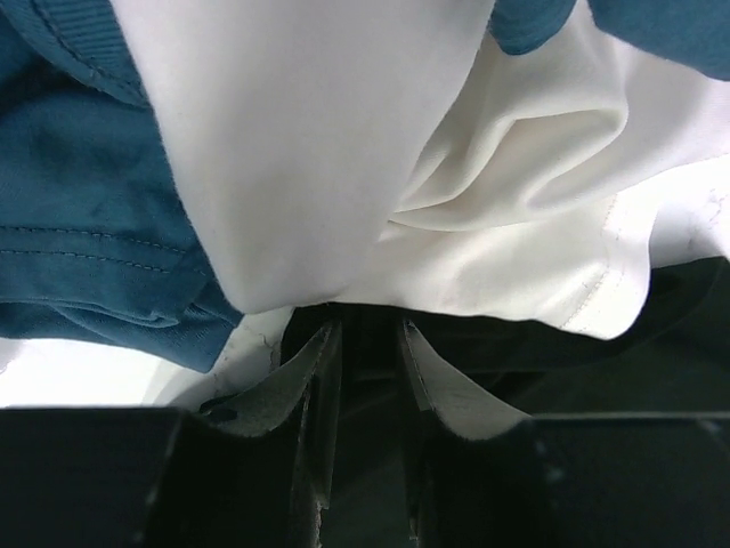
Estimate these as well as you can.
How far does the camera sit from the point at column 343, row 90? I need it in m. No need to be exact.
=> 0.06 m.
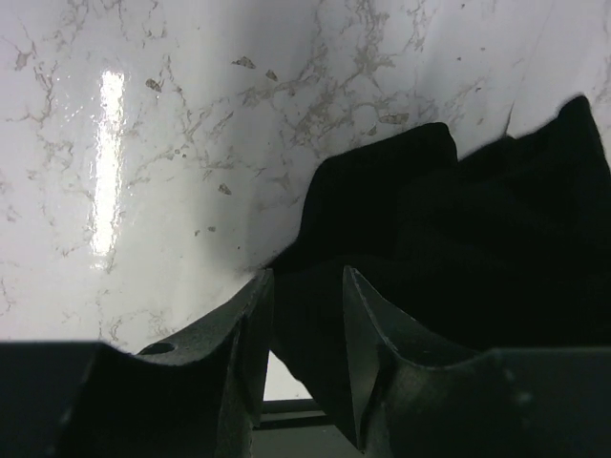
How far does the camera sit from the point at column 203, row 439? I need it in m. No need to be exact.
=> 0.06 m.
